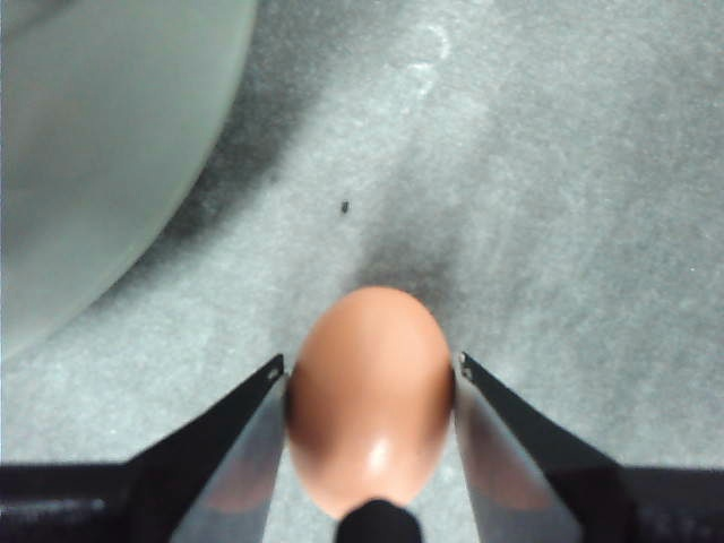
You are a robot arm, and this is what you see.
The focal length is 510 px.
Along the viewing direction, how far away is point 179,454? (in meters) A rough figure will do. Answer: 0.08 m.
Distance between point 33,353 and point 196,458 please
(in meters) A rough figure will do. Answer: 0.12 m.
Give me the depth of point 683,177. (in meters) A rough figure will do. Answer: 0.15 m.
how far away is point 390,337 from the camera in this shot
(in meters) A rough figure will do. Answer: 0.12 m.
